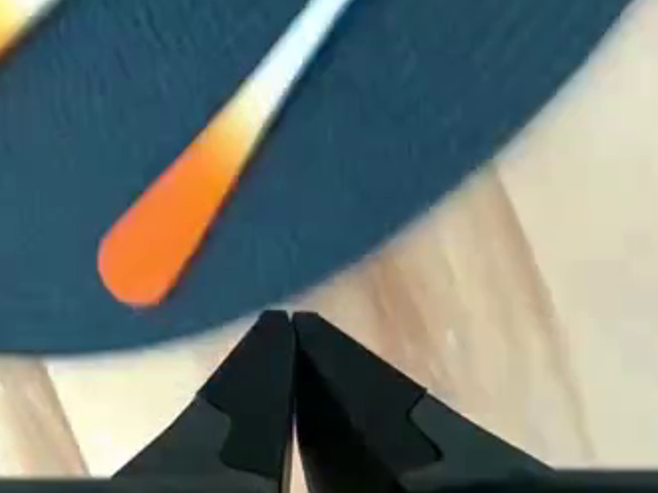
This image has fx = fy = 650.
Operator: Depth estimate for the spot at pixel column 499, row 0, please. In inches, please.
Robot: 5.6 inches
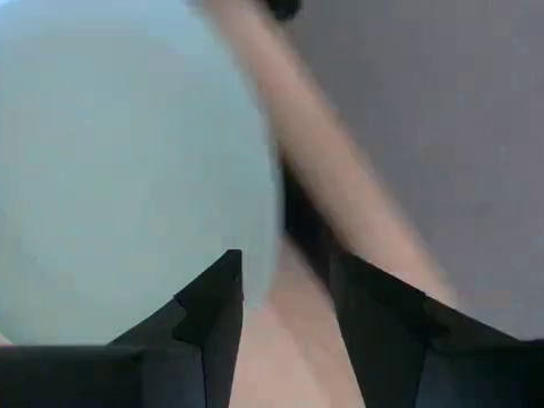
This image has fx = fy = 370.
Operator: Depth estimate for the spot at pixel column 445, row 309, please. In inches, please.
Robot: 2.8 inches
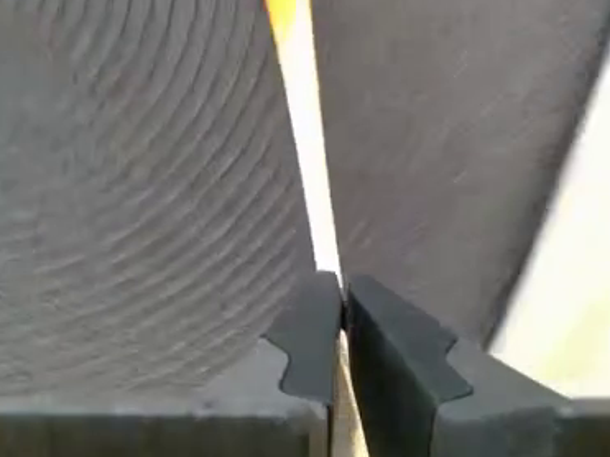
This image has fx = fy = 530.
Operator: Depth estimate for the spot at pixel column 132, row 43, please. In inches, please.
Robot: 5.9 inches
